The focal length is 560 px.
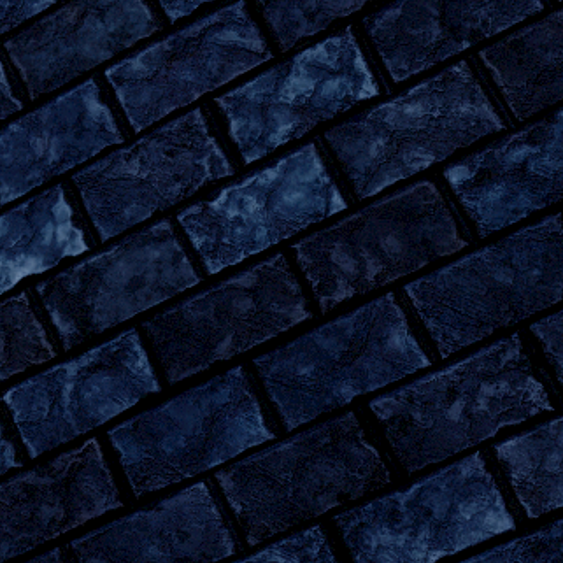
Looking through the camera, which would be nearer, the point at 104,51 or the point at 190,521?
the point at 104,51

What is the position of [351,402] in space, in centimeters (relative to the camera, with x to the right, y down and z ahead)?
(14, 25, 130)

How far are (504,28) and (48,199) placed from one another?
109cm

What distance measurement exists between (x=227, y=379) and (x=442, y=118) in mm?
746

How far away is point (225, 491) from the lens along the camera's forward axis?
132 centimetres

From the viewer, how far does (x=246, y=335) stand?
1.28 m

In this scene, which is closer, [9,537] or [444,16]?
[444,16]

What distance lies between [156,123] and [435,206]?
0.65 meters

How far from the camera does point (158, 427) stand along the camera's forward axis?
1.30 m

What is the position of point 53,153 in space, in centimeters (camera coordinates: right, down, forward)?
(-54, -30, 124)

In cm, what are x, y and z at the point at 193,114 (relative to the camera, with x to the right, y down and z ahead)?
(-20, -39, 123)

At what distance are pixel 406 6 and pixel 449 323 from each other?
27.5 inches

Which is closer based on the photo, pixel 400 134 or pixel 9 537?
pixel 400 134

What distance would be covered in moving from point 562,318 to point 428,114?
51 cm

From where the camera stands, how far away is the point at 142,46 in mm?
1216

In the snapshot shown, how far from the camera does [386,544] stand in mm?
1327

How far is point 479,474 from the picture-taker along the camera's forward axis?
1312 mm

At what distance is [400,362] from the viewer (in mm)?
1288

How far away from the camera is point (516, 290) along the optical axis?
127 centimetres

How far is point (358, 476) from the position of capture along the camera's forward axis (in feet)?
4.31

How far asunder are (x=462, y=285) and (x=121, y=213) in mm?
767
